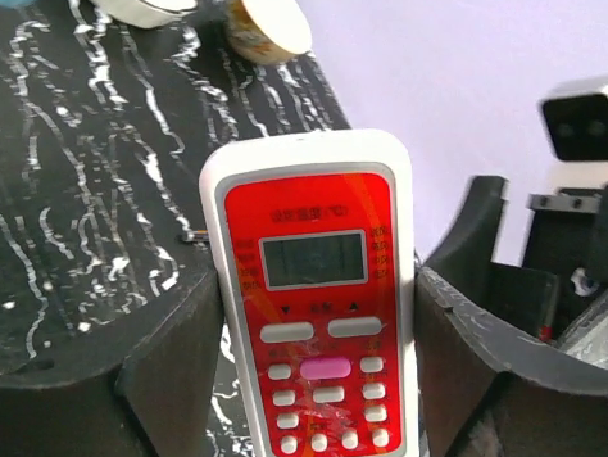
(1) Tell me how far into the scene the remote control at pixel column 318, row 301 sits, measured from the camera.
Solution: 0.132 meters from the camera.
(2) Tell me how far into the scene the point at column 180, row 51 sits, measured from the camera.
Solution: 0.532 meters from the camera.
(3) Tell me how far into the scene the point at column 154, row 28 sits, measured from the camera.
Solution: 0.516 meters from the camera.
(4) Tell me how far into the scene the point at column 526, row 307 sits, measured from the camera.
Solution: 0.262 meters from the camera.
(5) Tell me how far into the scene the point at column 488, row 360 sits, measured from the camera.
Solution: 0.080 meters from the camera.
